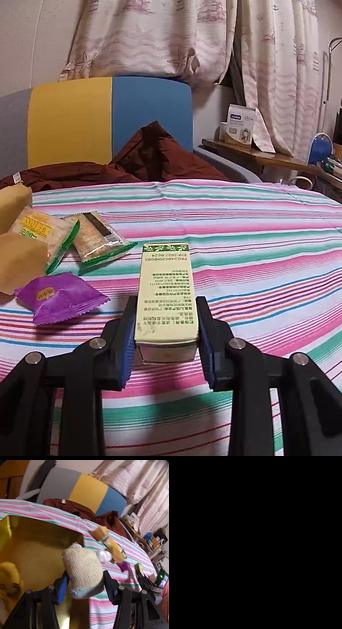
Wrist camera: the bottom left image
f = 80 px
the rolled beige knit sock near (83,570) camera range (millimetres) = 93
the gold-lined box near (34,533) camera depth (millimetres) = 223
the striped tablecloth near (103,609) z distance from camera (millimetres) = 149
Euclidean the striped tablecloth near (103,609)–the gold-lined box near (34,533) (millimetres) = 305
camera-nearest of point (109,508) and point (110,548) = point (110,548)
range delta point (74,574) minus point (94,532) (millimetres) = -255
